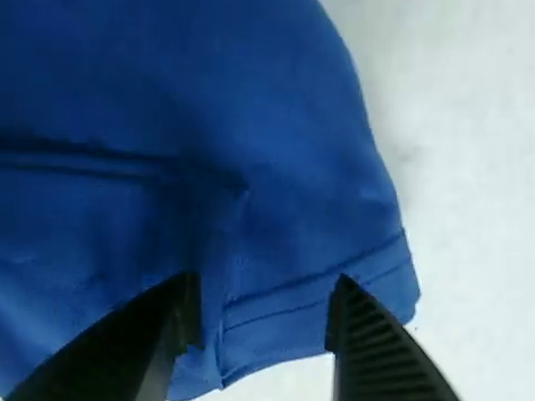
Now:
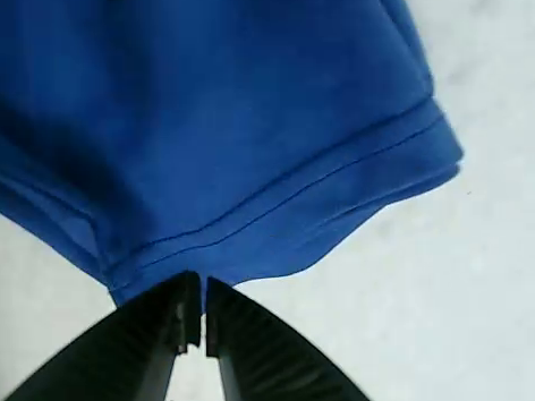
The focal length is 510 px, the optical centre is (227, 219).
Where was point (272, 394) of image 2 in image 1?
on the gripper
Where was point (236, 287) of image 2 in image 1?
hidden
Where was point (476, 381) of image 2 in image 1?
out of view
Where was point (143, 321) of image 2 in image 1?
on the gripper
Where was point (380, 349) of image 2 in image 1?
out of view
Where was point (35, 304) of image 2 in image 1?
out of view
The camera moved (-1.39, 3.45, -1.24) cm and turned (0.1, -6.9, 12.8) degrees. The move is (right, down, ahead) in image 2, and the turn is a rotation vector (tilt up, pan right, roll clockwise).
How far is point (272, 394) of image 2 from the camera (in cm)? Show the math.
Match in image 1: it moves with the camera, so can't triangulate
Depth by eye ≈ 9.0 cm
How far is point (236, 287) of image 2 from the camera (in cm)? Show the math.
Match in image 1: hidden, so can't triangulate
Depth by eye ≈ 21.2 cm
